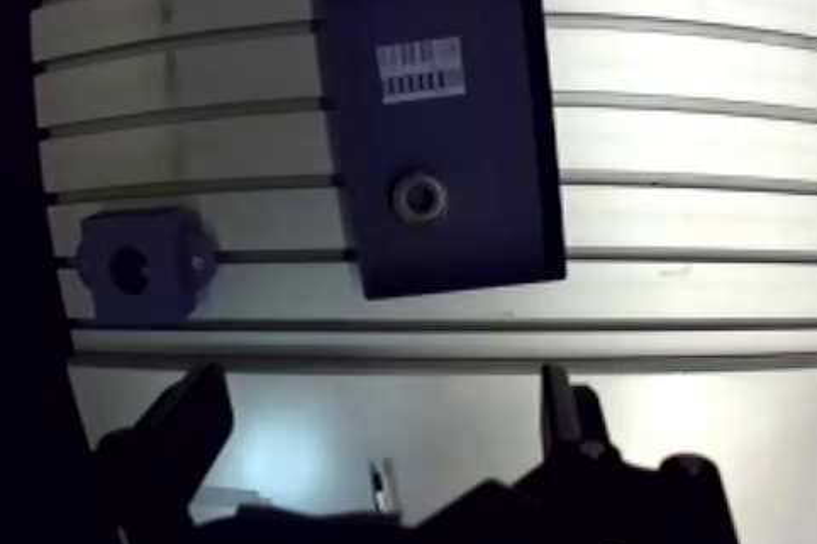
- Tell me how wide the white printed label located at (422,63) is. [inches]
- 2in.
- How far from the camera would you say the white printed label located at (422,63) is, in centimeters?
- 37cm.
